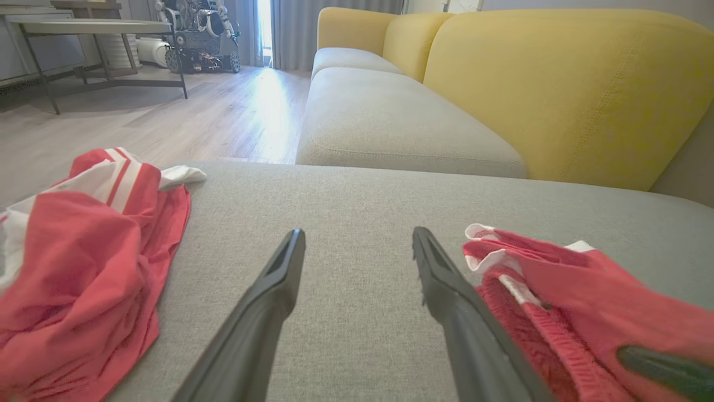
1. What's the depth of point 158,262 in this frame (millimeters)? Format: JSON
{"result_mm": 227}
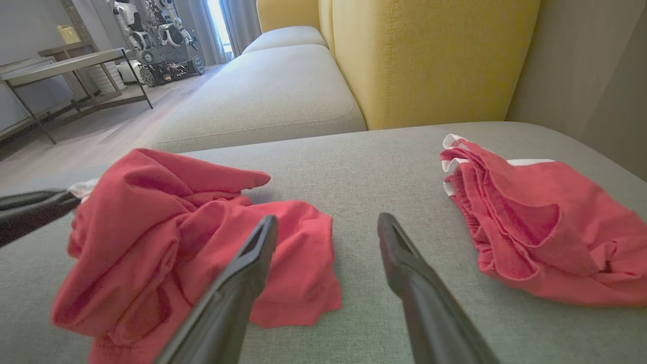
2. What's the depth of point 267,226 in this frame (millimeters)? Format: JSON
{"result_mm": 99}
